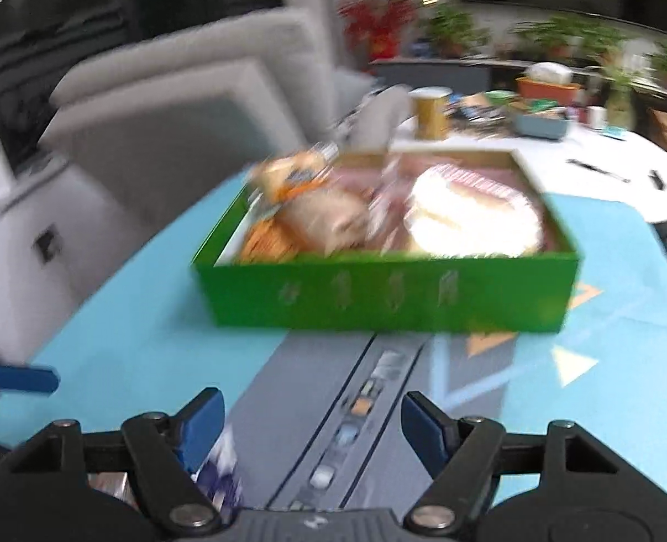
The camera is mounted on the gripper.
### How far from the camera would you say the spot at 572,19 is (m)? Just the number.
1.662

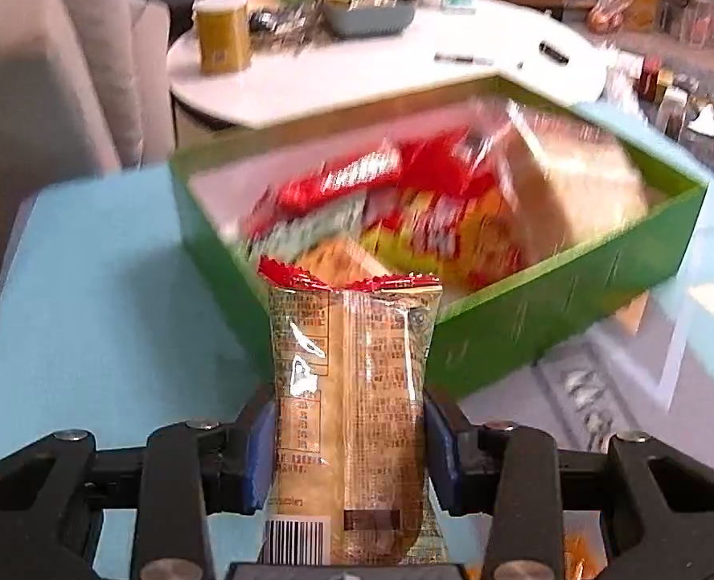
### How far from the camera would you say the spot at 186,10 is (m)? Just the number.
2.066

